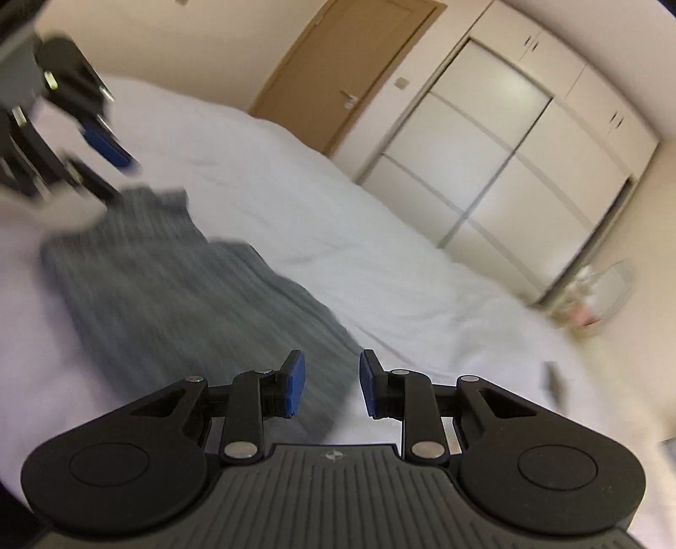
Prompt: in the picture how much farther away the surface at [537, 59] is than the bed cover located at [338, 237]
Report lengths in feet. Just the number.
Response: 2.7

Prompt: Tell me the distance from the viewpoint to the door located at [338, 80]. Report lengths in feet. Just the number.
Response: 6.6

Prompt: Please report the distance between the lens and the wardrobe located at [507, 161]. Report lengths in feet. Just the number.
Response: 6.2

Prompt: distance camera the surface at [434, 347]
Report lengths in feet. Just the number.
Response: 1.8

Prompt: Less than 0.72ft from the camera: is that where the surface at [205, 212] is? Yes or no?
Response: no

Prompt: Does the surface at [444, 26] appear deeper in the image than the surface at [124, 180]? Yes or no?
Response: yes

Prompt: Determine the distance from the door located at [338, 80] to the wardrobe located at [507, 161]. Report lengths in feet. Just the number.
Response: 4.5

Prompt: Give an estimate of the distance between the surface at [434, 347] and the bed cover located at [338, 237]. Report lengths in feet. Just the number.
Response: 1.1

